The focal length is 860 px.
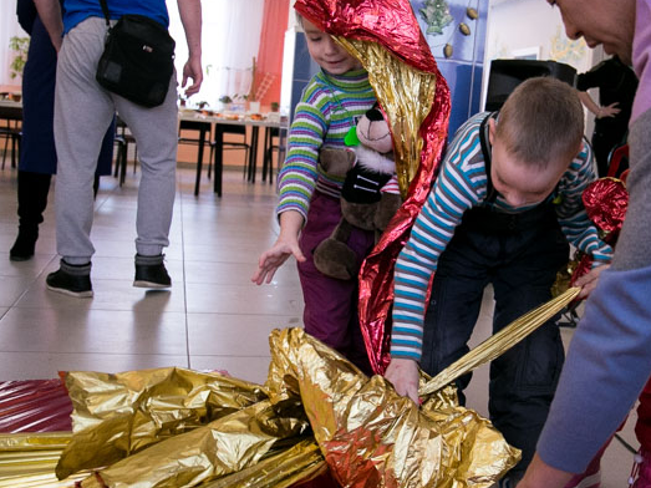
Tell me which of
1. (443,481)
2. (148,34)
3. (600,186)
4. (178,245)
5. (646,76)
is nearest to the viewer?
(646,76)

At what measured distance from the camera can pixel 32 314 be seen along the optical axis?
2.70 meters

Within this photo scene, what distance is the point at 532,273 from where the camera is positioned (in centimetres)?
167

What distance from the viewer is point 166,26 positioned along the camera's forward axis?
2960mm

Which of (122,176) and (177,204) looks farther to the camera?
(122,176)

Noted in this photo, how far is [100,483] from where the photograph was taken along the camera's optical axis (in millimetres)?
1172

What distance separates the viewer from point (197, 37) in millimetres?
3201

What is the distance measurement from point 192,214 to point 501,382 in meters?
4.44

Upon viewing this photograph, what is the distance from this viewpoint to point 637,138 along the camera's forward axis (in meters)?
0.74

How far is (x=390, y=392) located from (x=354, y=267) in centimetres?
54

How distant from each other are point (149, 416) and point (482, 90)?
138 inches

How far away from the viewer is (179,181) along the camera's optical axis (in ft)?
29.3

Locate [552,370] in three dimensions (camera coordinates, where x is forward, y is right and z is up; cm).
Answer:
(154, 41, -23)

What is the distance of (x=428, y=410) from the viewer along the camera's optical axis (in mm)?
1400

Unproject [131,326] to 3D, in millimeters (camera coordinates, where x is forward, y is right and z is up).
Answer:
(2630, -561, -242)

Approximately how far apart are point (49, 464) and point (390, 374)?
53 cm

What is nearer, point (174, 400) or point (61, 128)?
point (174, 400)

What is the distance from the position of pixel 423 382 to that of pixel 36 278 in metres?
2.17

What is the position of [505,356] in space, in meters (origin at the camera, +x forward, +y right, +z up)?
(1.56, 0.33, -0.21)

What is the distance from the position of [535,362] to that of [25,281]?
2163 mm

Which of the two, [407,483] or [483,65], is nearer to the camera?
[407,483]

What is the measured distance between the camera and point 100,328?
2.59 m

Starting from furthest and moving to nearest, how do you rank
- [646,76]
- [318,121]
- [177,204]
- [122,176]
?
[122,176], [177,204], [318,121], [646,76]
